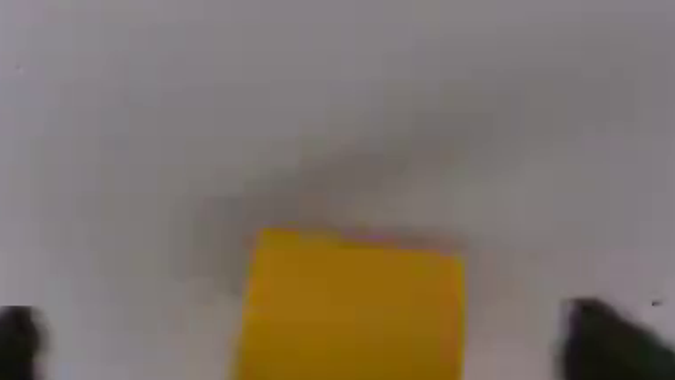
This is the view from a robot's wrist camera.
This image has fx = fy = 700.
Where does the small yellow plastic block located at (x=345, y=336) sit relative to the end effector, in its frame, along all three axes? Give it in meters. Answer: 0.005 m right, 0.003 m up and 0.002 m back, gripper frame.
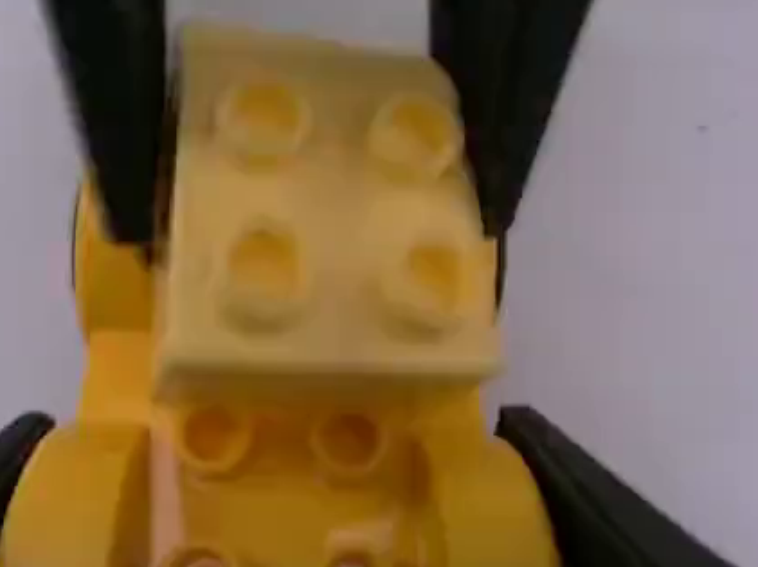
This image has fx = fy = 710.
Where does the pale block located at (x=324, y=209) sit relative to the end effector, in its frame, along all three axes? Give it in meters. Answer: 0.004 m right, 0.037 m up and 0.001 m back, gripper frame.
